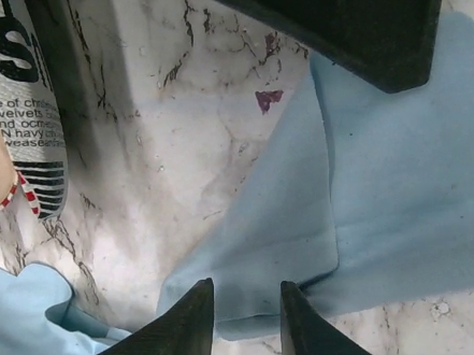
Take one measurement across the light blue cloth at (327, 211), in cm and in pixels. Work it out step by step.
Actual span ≈ 8.4 cm
Edge pixels: (300, 85), (350, 311)
Apparent span = sqrt((350 - 300)^2 + (311 - 85)^2) = 231 px
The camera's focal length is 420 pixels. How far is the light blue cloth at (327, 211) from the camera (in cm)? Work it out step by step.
Distance from the camera = focal length * actual span / apparent span = 420 * 8.4 / 231 = 15.3 cm
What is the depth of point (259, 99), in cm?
14.3
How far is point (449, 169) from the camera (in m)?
0.137
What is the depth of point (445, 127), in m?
0.133
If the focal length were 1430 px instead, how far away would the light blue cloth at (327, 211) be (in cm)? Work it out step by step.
Distance from the camera = focal length * actual span / apparent span = 1430 * 8.4 / 231 = 52.0 cm
